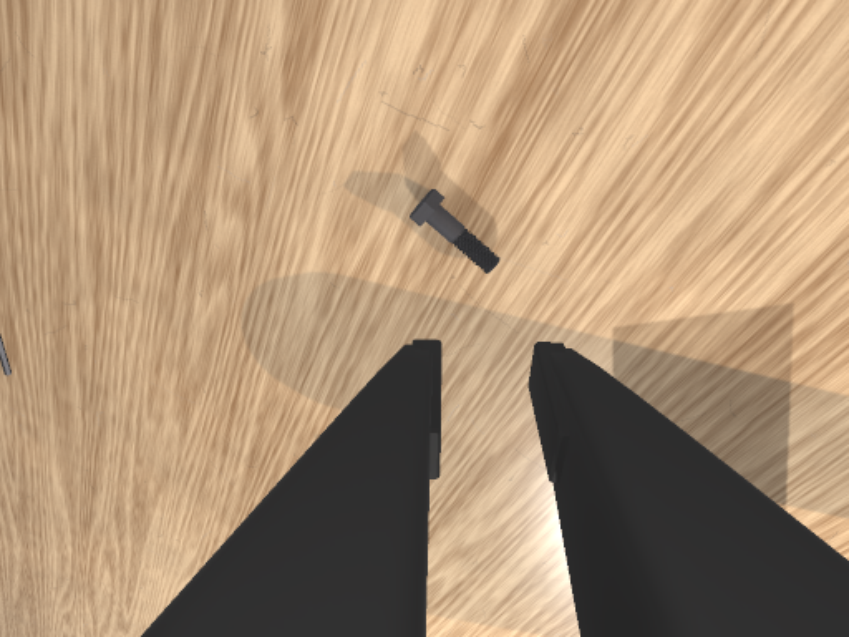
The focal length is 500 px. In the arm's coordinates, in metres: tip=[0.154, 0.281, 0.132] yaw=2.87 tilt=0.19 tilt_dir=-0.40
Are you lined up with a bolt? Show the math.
Bolt: pixel (453, 231)
Going straight down, the gripper lands at: (515, 211)
Gap right in the picture ≈ -0.020 m
Gap up in the picture ≈ -0.006 m
Picture right, in the arm's axes = (cos(yaw), sin(yaw)) = (cos(2.87), sin(2.87)) = (-0.963, 0.268)
Picture up, in the arm's axes = (-sin(yaw), cos(yaw)) = (-0.268, -0.963)
Move = gap right × picture right + gap up × picture up = -0.020 × (-0.963, 0.268) + (-0.006) × (-0.268, -0.963) = (0.021, 0.000) m
New position = tip + move = (0.154, 0.281) + (0.021, 0.000) = (0.175, 0.281) m
Length of the move = √(0.021² + 0.000²) = 0.021 m
Lined up (within 0.02 m)? 0.021 ≥ 0.02, so no
